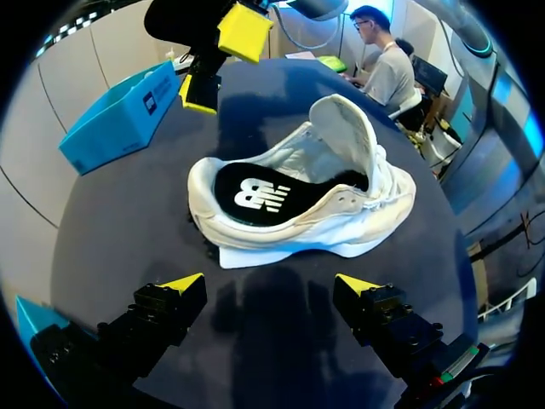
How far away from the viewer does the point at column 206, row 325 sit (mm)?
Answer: around 166mm
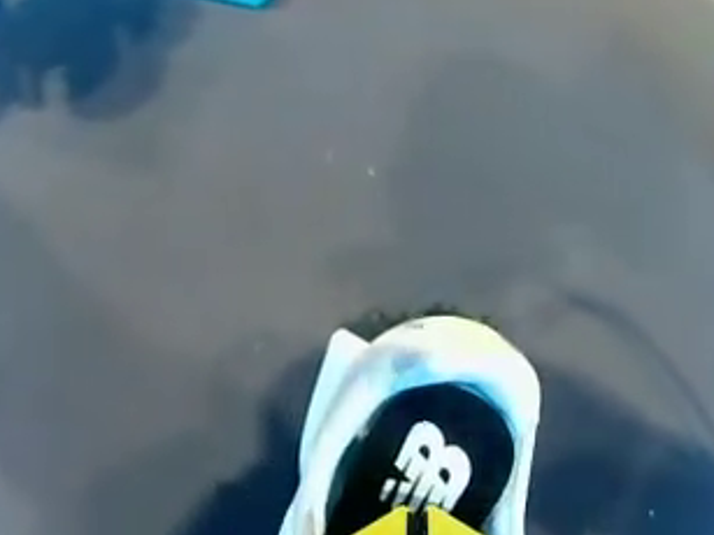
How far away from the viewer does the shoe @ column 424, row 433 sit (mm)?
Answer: around 169mm
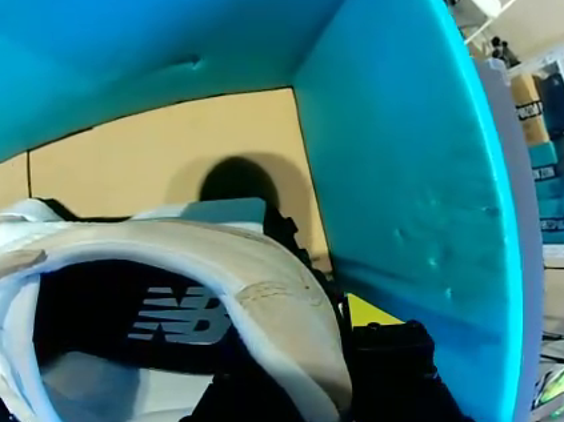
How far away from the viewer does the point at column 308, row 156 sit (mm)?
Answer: around 187mm
